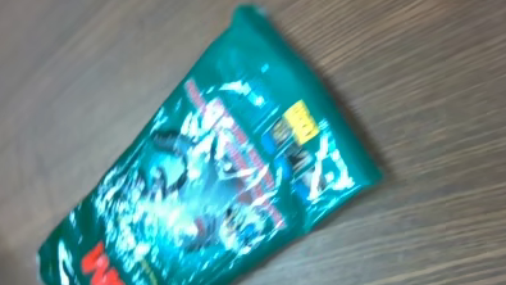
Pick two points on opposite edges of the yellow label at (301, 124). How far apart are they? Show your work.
Real size ≈ 2.1 cm
Edges: (291, 107), (310, 139)
Size in pixels = √((310 − 291)² + (139 − 107)²) = 37 px
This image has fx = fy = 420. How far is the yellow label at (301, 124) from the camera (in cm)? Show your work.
Depth = focal length × real size / size in pixels = 420 × 2.1 / 37 = 23.8 cm
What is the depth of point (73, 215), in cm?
34.0
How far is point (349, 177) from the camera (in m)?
0.21
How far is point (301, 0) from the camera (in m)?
0.25
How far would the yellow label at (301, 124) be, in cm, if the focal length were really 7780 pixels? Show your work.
Depth = focal length × real size / size in pixels = 7780 × 2.1 / 37 = 441.6 cm
